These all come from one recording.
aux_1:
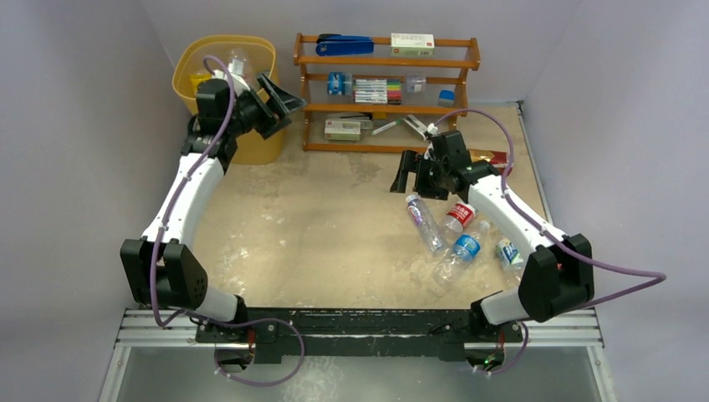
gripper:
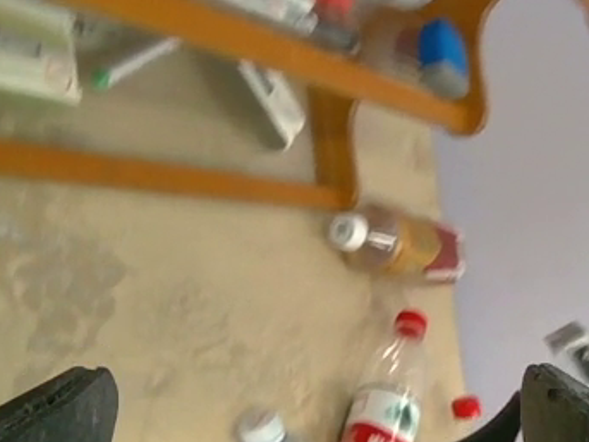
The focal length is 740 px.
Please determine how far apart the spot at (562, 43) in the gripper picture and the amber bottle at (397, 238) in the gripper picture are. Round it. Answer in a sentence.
I'd say 34 centimeters.

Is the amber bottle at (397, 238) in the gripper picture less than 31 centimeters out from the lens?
No

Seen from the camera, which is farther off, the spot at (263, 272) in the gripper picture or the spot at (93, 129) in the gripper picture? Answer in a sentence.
The spot at (263, 272) in the gripper picture is further.

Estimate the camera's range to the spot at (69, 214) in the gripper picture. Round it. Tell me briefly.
Approximately 48 centimeters.

